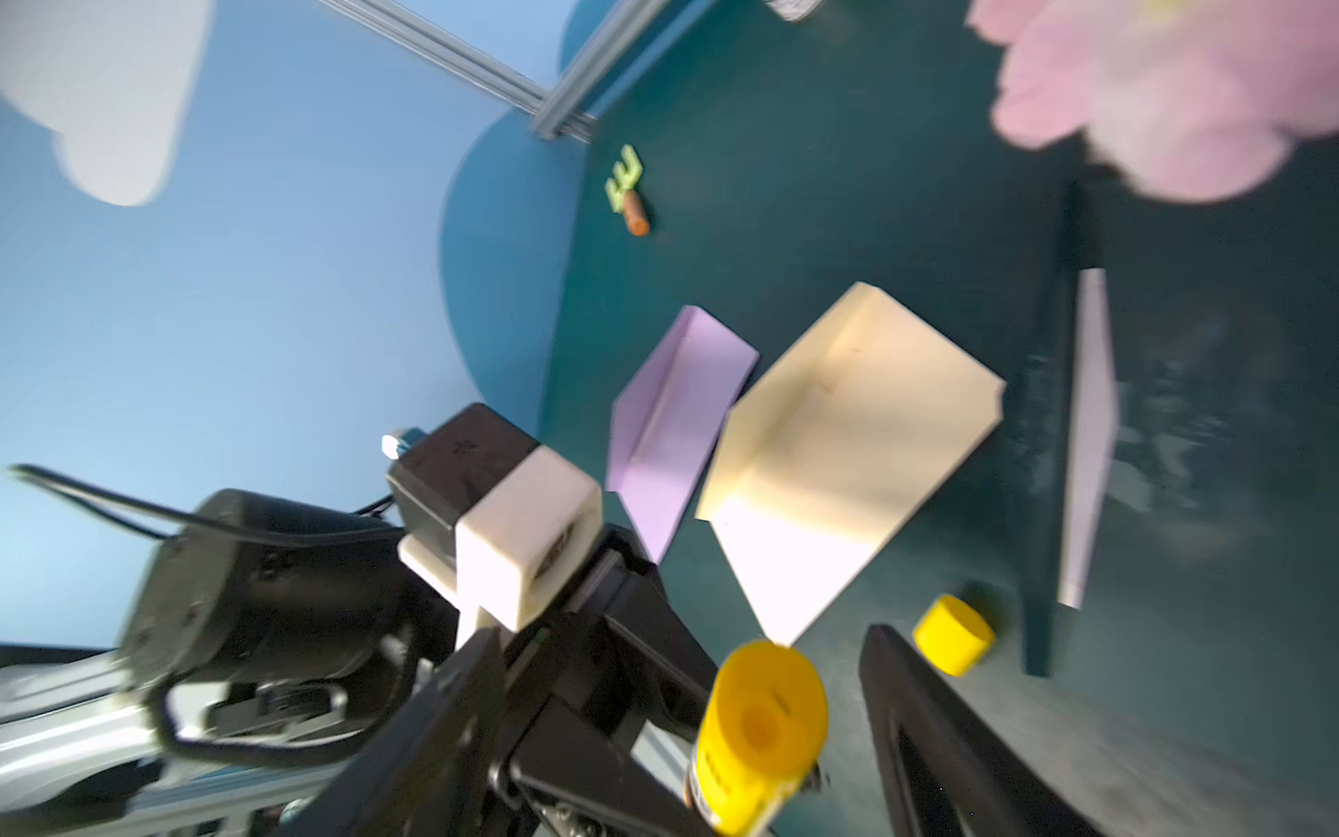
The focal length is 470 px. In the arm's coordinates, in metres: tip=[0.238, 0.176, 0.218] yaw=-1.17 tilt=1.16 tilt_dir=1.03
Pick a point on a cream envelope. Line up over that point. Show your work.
Cream envelope: pixel (847, 449)
Where the gripper would land: (776, 653)
Error right in the image ~ -0.094 m (measured parallel to the ground, though from here the point appears right of the landing spot)
Error up in the image ~ 0.094 m
Image right, in the arm's axes = (cos(yaw), sin(yaw)) = (cos(-1.17), sin(-1.17)) = (0.390, -0.921)
Image up, in the arm's axes = (-sin(yaw), cos(yaw)) = (0.921, 0.390)
Move = error right * image right + error up * image up = -0.094 * (0.390, -0.921) + 0.094 * (0.921, 0.390) = (0.050, 0.123) m
Target = tip + move = (0.238, 0.176) + (0.050, 0.123) = (0.288, 0.299) m
Length of the move = sqrt(0.050**2 + 0.123**2) = 0.133 m
Lined up already (within 0.02 m)? 0.133 >= 0.02, so no
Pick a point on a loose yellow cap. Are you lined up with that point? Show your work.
Loose yellow cap: pixel (952, 645)
Where the gripper would land: (776, 653)
Error right in the image ~ -0.040 m (measured parallel to the ground, though from here the point appears right of the landing spot)
Error up in the image ~ -0.011 m
Image right, in the arm's axes = (cos(yaw), sin(yaw)) = (cos(-1.17), sin(-1.17)) = (0.390, -0.921)
Image up, in the arm's axes = (-sin(yaw), cos(yaw)) = (0.921, 0.390)
Move = error right * image right + error up * image up = -0.040 * (0.390, -0.921) + (-0.011) * (0.921, 0.390) = (-0.026, 0.033) m
Target = tip + move = (0.238, 0.176) + (-0.026, 0.033) = (0.212, 0.209) m
Length of the move = sqrt((-0.026)**2 + 0.033**2) = 0.042 m
Lined up (within 0.02 m)? 0.042 >= 0.02, so no
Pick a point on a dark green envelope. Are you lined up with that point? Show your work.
Dark green envelope: pixel (1043, 435)
Where the gripper would land: (776, 653)
Error right in the image ~ 0.013 m
Error up in the image ~ 0.078 m
Image right, in the arm's axes = (cos(yaw), sin(yaw)) = (cos(-1.17), sin(-1.17)) = (0.390, -0.921)
Image up, in the arm's axes = (-sin(yaw), cos(yaw)) = (0.921, 0.390)
Move = error right * image right + error up * image up = 0.013 * (0.390, -0.921) + 0.078 * (0.921, 0.390) = (0.077, 0.018) m
Target = tip + move = (0.238, 0.176) + (0.077, 0.018) = (0.315, 0.194) m
Length of the move = sqrt(0.077**2 + 0.018**2) = 0.079 m
Lined up (within 0.02 m)? 0.079 >= 0.02, so no
